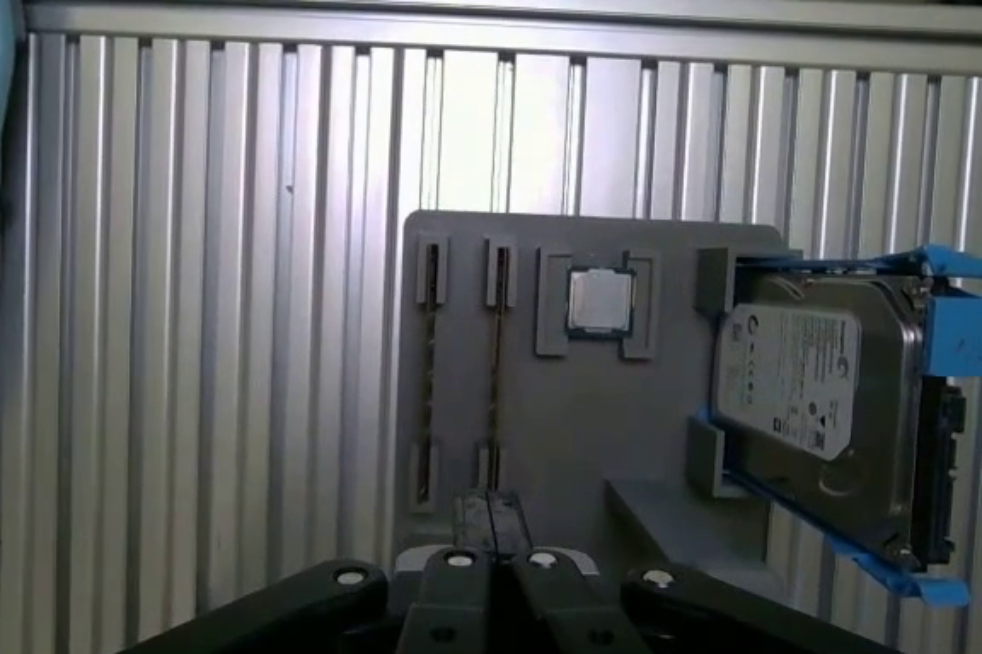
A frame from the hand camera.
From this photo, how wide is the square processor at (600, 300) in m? 0.033 m.
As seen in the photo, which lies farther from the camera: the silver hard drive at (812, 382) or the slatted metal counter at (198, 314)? The slatted metal counter.
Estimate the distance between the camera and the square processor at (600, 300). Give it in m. 0.355 m.
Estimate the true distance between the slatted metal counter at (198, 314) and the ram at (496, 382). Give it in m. 0.168 m.
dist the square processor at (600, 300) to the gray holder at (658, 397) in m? 0.065 m.
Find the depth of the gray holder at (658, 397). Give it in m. 0.369 m.
